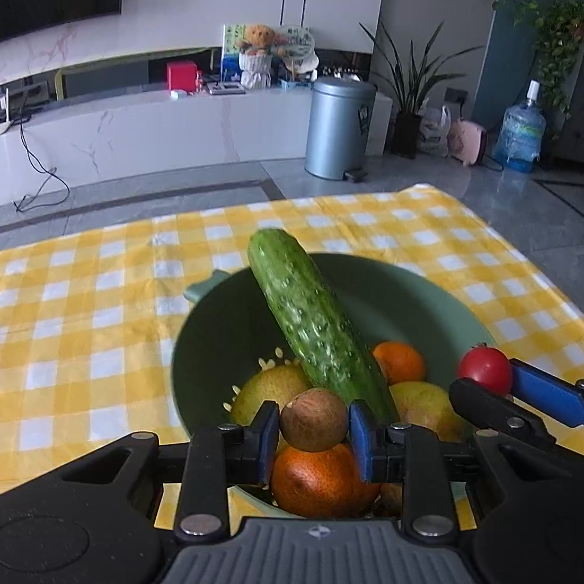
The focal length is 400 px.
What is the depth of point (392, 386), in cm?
24.3
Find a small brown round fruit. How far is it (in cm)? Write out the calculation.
Pixel: (313, 425)
Edges: (307, 390), (322, 451)
Size in pixels = √((322 − 307)² + (451 − 390)²) = 63 px
Physical size ≈ 2.4 cm
Distance from the camera = focal length × physical size / size in pixels = 400 × 2.4 / 63 = 15.2 cm
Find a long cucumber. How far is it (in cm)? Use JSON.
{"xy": [316, 327], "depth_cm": 21.0}
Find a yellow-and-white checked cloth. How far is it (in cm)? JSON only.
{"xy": [41, 322], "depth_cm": 30.5}
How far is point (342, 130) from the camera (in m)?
1.40
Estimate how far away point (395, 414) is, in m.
0.20
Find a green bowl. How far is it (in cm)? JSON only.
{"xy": [401, 290], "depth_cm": 28.7}
